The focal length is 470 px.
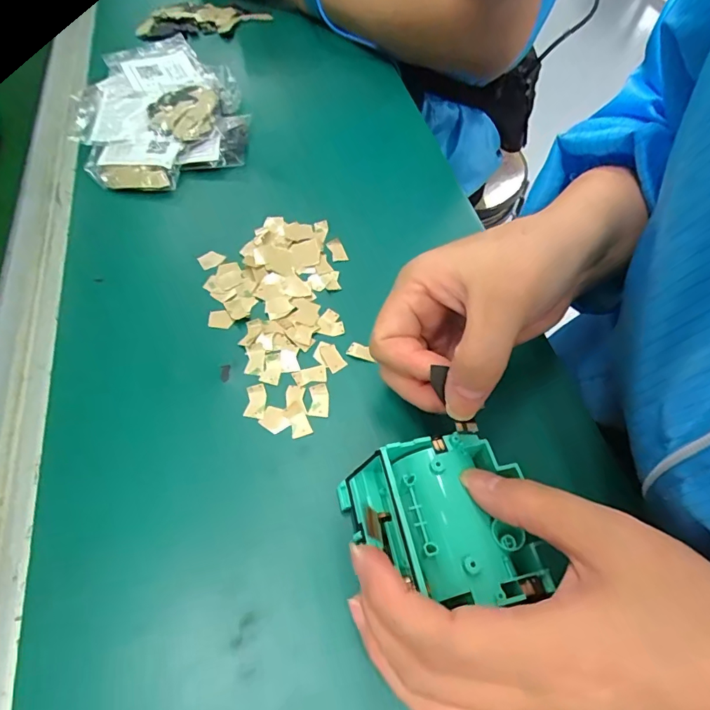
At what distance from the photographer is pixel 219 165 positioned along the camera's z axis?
0.37m

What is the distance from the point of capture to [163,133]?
1.217 ft

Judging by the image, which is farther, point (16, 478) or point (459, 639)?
point (16, 478)

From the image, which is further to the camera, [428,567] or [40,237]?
[40,237]

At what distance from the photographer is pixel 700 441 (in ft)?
0.56

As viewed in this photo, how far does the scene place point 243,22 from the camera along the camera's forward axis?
515 millimetres

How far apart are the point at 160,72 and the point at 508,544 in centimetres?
47.4

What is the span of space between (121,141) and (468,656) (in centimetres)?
41.2

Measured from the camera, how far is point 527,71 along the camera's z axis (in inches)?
23.42

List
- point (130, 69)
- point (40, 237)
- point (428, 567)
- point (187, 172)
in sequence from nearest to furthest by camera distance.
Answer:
point (428, 567) → point (40, 237) → point (187, 172) → point (130, 69)

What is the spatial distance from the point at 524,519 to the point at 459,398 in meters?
0.06

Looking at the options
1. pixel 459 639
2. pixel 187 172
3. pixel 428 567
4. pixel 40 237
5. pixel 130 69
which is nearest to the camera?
pixel 459 639

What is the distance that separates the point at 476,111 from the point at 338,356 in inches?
18.76

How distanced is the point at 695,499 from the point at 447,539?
9.2cm

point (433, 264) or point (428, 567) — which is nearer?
point (428, 567)

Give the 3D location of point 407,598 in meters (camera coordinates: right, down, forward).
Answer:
(0.018, 0.083, 0.158)

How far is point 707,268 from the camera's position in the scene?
18.4 cm

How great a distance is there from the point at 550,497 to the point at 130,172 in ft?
1.19

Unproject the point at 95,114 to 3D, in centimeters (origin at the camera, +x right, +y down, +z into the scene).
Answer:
(-21.3, -19.7, 38.2)

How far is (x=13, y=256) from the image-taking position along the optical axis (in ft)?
1.05

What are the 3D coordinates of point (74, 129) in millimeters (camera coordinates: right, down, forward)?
(-225, -181, 373)

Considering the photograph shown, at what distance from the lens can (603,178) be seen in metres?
0.27

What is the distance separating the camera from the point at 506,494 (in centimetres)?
19.6
